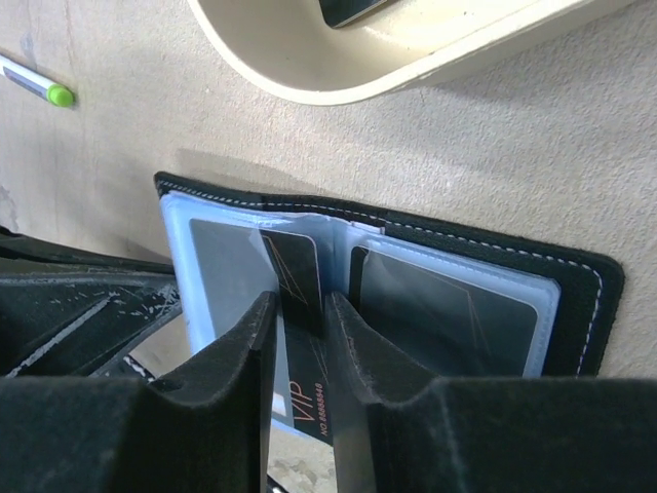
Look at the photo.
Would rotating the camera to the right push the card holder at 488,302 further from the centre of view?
No

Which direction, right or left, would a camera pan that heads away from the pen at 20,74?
Right

